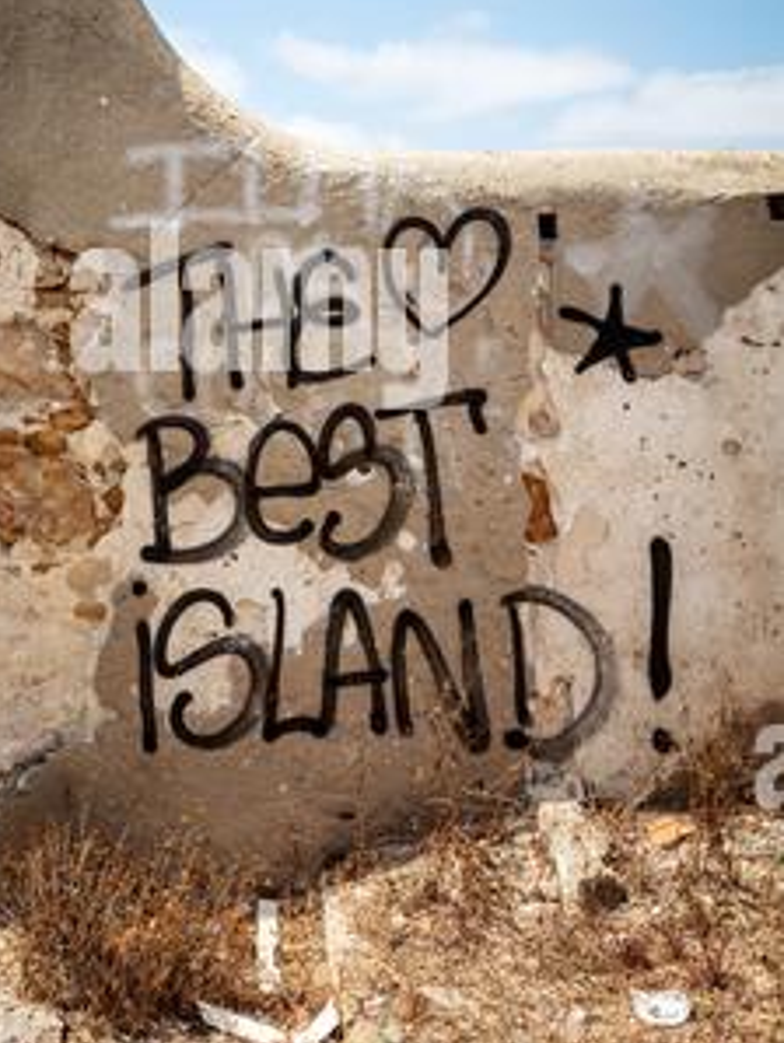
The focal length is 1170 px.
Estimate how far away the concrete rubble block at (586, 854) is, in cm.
347.1
